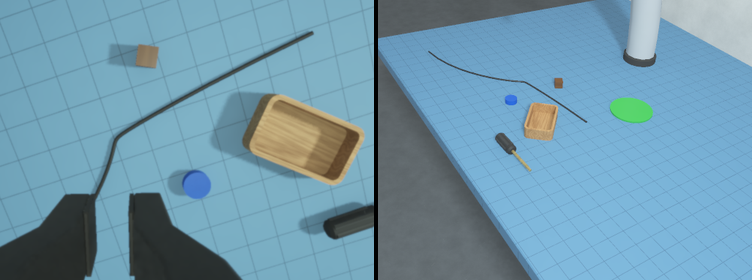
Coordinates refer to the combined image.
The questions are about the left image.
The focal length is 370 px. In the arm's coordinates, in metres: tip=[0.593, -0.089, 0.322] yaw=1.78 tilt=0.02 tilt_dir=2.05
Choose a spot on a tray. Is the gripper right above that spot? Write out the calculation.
Tray: pixel (302, 138)
Where the gripper would land: (124, 129)
Gap right in the picture ≈ 0.178 m
Gap up in the picture ≈ -0.012 m
Picture right, in the arm's axes = (cos(yaw), sin(yaw)) = (cos(1.78), sin(1.78)) = (-0.208, 0.978)
Picture up, in the arm's axes = (-sin(yaw), cos(yaw)) = (-0.978, -0.208)
Move = gap right × picture right + gap up × picture up = 0.178 × (-0.208, 0.978) + (-0.012) × (-0.978, -0.208) = (-0.025, 0.177) m
New position = tip + move = (0.593, -0.089) + (-0.025, 0.177) = (0.568, 0.088) m
Length of the move = √((-0.025)² + 0.177²) = 0.179 m
Lined up (within 0.02 m)? 0.179 ≥ 0.02, so no
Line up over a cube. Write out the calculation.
Cube: pixel (147, 56)
Where the gripper would land: (124, 129)
Gap right in the picture ≈ 0.024 m
Gap up in the picture ≈ 0.069 m
Picture right, in the arm's axes = (cos(yaw), sin(yaw)) = (cos(1.78), sin(1.78)) = (-0.208, 0.978)
Picture up, in the arm's axes = (-sin(yaw), cos(yaw)) = (-0.978, -0.208)
Move = gap right × picture right + gap up × picture up = 0.024 × (-0.208, 0.978) + 0.069 × (-0.978, -0.208) = (-0.072, 0.009) m
New position = tip + move = (0.593, -0.089) + (-0.072, 0.009) = (0.521, -0.080) m
Length of the move = √((-0.072)² + 0.009²) = 0.073 m
Lined up already (within 0.02 m)? 0.073 ≥ 0.02, so no
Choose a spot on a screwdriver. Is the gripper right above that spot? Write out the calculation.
Screwdriver: pixel (357, 220)
Where the gripper would land: (124, 129)
Gap right in the picture ≈ 0.231 m
Gap up in the picture ≈ -0.094 m
Picture right, in the arm's axes = (cos(yaw), sin(yaw)) = (cos(1.78), sin(1.78)) = (-0.208, 0.978)
Picture up, in the arm's axes = (-sin(yaw), cos(yaw)) = (-0.978, -0.208)
Move = gap right × picture right + gap up × picture up = 0.231 × (-0.208, 0.978) + (-0.094) × (-0.978, -0.208) = (0.044, 0.245) m
New position = tip + move = (0.593, -0.089) + (0.044, 0.245) = (0.637, 0.156) m
Length of the move = √(0.044² + 0.245²) = 0.249 m
Lined up (within 0.02 m)? 0.249 ≥ 0.02, so no
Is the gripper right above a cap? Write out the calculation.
Cap: pixel (196, 184)
Where the gripper would land: (124, 129)
Gap right in the picture ≈ 0.070 m
Gap up in the picture ≈ -0.055 m
Picture right, in the arm's axes = (cos(yaw), sin(yaw)) = (cos(1.78), sin(1.78)) = (-0.208, 0.978)
Picture up, in the arm's axes = (-sin(yaw), cos(yaw)) = (-0.978, -0.208)
Move = gap right × picture right + gap up × picture up = 0.070 × (-0.208, 0.978) + (-0.055) × (-0.978, -0.208) = (0.039, 0.080) m
New position = tip + move = (0.593, -0.089) + (0.039, 0.080) = (0.632, -0.009) m
Length of the move = √(0.039² + 0.080²) = 0.089 m
Lined up (within 0.02 m)? 0.089 ≥ 0.02, so no
